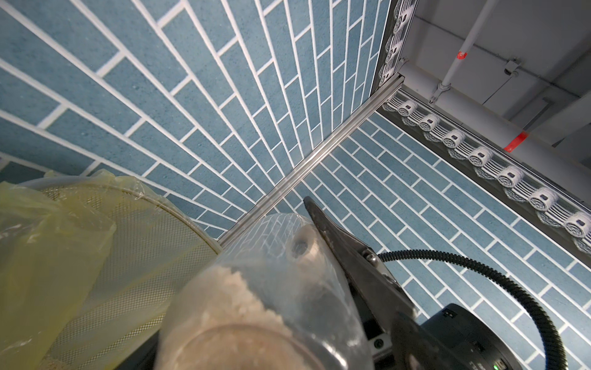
I'd like the distance from the camera to point (526, 180).
A) 1.172 metres
B) 0.549 metres
B
Now find how far point (377, 139) is from point (526, 180).
A) 1.185 metres
B) 0.389 metres
C) 0.679 metres
B
Which of point (137, 120) or point (351, 54) is the shorter distance from the camera?
A) point (351, 54)
B) point (137, 120)
B
If I drew a straight line from point (137, 120) to point (69, 205), how long would it be?
A) 0.245 metres
B) 0.151 metres
B
i need the depth for point (238, 81)
A) 0.166 metres
B) 0.341 metres
B
Point (377, 139) vs point (211, 192): how much deeper into the scene is the first?
A) 0.058 metres
B) 0.197 metres
C) 0.107 metres
B
How far back from the lens is point (69, 205)?
A) 0.258 metres
B) 0.173 metres
C) 0.117 metres
D) 0.383 metres
B
